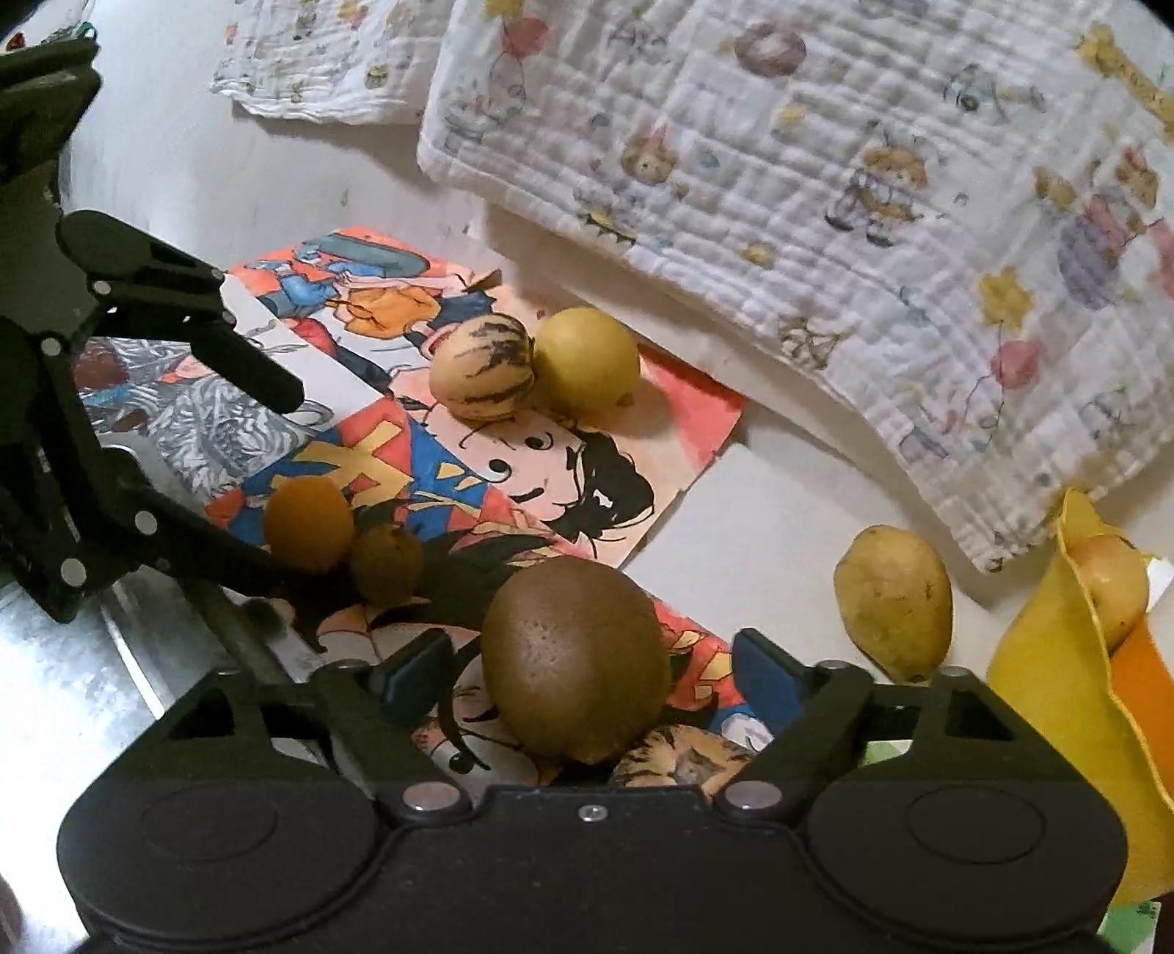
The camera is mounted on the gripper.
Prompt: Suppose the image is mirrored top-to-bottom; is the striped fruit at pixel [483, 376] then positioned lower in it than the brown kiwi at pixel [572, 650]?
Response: yes

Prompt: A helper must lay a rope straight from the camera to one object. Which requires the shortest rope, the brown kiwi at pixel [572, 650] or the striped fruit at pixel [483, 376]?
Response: the brown kiwi

